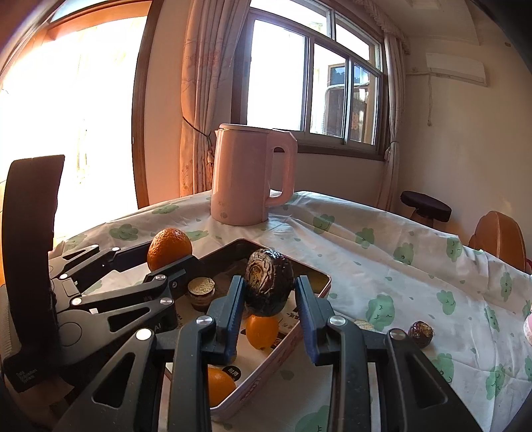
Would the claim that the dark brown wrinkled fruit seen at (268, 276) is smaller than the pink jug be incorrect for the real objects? no
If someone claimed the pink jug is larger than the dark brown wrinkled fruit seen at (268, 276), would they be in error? no
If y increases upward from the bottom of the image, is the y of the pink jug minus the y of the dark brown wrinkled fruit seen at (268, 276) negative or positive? positive
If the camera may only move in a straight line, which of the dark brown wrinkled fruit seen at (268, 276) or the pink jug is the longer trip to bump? the pink jug
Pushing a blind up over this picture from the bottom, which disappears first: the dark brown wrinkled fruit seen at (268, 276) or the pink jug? the dark brown wrinkled fruit
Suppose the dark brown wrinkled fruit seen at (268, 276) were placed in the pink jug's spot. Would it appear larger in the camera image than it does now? no
